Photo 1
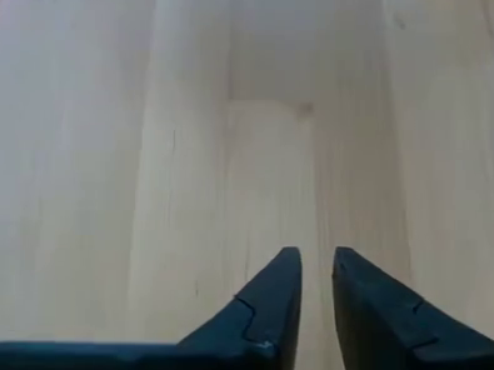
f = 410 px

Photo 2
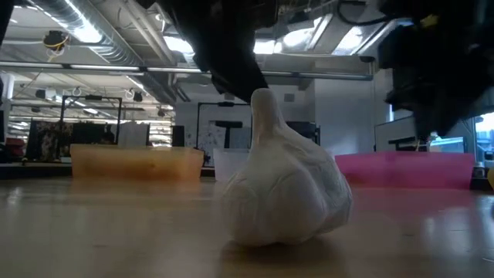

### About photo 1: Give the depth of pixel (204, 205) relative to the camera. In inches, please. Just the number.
8.2

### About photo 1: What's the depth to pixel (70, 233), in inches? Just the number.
8.1

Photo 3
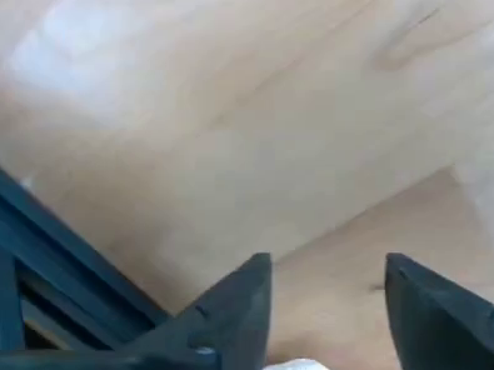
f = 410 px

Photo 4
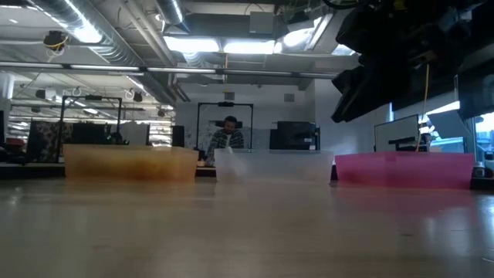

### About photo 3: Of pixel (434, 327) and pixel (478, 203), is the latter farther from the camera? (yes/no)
Yes

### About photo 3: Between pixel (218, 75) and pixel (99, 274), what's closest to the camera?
pixel (218, 75)

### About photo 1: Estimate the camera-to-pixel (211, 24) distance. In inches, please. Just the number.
9.8

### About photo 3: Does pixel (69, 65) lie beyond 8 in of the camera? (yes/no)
No

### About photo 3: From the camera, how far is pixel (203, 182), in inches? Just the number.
4.8

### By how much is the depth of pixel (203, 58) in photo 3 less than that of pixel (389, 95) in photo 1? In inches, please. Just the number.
4.9

